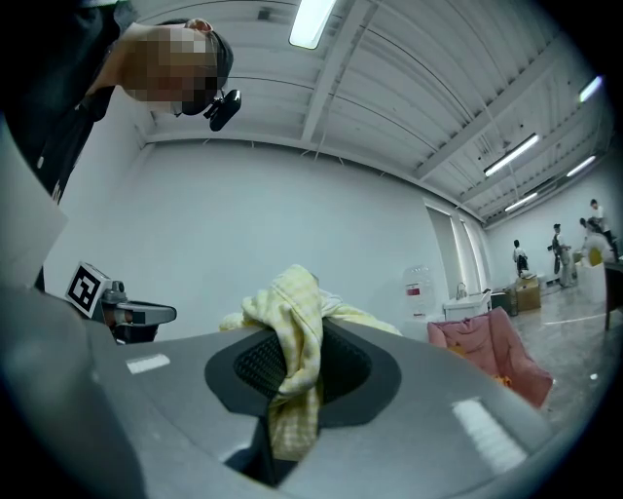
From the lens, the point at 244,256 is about 105.7 cm away.
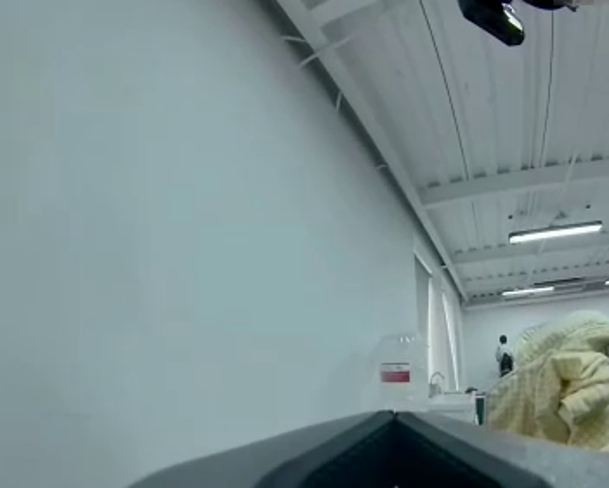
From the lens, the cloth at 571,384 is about 11.8 cm away.
